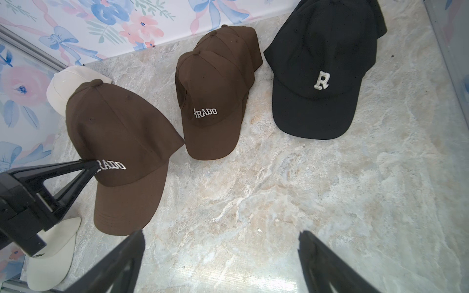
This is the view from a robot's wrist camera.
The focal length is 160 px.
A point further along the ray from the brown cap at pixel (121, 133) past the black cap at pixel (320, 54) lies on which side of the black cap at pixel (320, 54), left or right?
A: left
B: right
B

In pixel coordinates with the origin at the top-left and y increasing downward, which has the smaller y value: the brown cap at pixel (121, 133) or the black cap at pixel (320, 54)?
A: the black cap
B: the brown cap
A

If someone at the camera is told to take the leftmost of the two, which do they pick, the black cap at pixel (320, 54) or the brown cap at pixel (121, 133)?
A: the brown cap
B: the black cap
A

